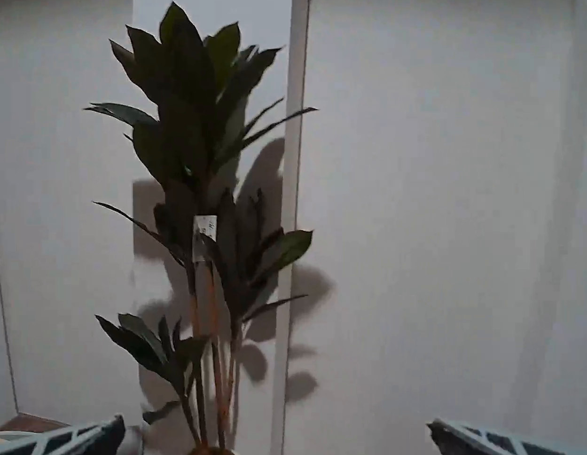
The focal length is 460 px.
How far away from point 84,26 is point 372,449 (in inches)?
73.81

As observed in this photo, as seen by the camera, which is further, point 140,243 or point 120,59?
point 140,243

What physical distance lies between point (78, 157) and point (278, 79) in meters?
0.86

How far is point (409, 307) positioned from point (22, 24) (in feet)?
5.82

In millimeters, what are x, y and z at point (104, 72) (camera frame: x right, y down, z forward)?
(-670, -564, 1634)

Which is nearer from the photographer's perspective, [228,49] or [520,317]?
[228,49]

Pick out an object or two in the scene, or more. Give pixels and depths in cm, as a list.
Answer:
- plant (196, 198): 126.1 cm

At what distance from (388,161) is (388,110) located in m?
0.15

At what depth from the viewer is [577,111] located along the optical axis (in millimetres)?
1228

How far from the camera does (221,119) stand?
1.17m

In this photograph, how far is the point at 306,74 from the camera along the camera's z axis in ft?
4.89

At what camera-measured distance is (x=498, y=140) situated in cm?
138.0

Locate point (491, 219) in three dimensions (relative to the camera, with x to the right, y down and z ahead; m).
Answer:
(0.616, -0.036, 1.411)

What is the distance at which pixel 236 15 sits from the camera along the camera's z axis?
131.9 centimetres

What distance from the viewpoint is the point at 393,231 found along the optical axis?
4.881 feet

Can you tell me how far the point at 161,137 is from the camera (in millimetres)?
1110

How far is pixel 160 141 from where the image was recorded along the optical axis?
1.12 metres

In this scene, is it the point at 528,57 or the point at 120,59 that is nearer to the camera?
the point at 120,59
